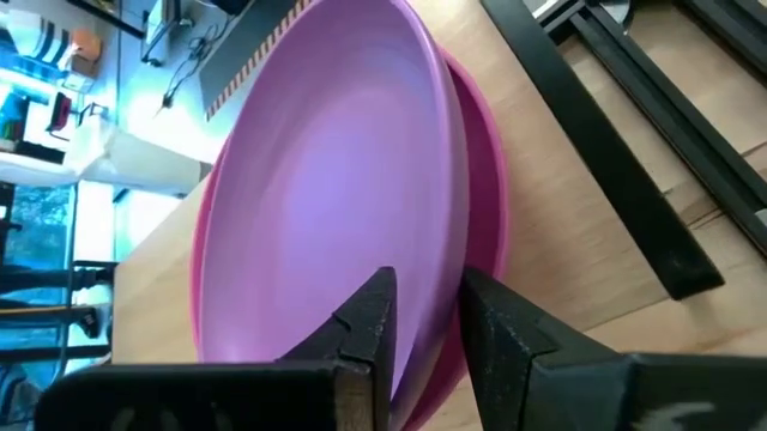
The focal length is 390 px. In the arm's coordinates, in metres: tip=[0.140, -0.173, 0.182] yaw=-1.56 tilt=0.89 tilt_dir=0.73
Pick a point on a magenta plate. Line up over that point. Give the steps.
Magenta plate: at (481, 216)
Going straight down, the gripper lands at: (470, 288)
Error right in the image ≈ 0.007 m
Error up in the image ≈ 0.022 m
Image right, in the arm's axes = (cos(yaw), sin(yaw)) = (cos(-1.56), sin(-1.56)) = (0.011, -1.000)
Image up, in the arm's axes = (-sin(yaw), cos(yaw)) = (1.000, 0.011)
Move = error right · image right + error up · image up = 0.007 · (0.011, -1.000) + 0.022 · (1.000, 0.011) = (0.022, -0.007) m
New position = tip + move = (0.140, -0.173) + (0.022, -0.007) = (0.162, -0.180) m
Length of the move = √(0.022² + (-0.007)²) = 0.023 m
Lined up to begin with (within 0.02 m)? 0.023 ≥ 0.02, so no
